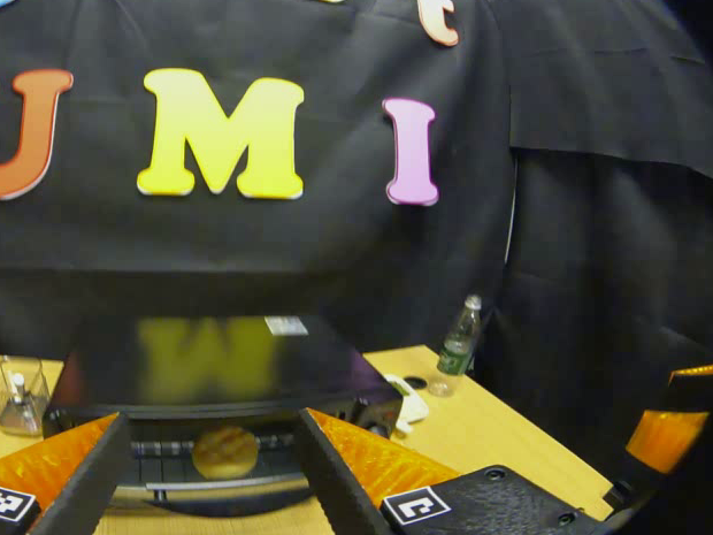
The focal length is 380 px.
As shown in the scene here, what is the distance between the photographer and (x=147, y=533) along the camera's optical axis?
0.746 ft

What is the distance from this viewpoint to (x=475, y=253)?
990mm

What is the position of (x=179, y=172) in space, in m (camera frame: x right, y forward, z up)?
(-0.319, 0.604, 0.206)

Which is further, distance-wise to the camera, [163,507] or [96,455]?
[163,507]

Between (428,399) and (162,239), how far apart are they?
1.887 ft

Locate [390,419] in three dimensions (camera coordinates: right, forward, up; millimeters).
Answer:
(41, 310, -153)

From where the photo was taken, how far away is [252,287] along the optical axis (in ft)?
2.292

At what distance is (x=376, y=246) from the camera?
832mm

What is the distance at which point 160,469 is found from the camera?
0.906ft

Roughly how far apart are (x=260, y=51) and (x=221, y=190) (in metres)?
0.363

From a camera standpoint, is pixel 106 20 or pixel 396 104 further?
pixel 396 104

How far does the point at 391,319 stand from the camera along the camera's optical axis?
90.1cm

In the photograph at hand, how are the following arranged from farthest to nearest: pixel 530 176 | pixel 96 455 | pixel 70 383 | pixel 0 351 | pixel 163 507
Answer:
pixel 530 176
pixel 0 351
pixel 163 507
pixel 70 383
pixel 96 455

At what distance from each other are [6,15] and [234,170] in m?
0.654

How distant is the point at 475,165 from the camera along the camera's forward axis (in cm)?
93.4

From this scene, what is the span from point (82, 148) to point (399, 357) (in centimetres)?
78.2

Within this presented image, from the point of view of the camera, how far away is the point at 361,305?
33.29 inches

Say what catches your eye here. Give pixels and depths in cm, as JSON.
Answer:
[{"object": "oven", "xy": [209, 389], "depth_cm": 26.6}]
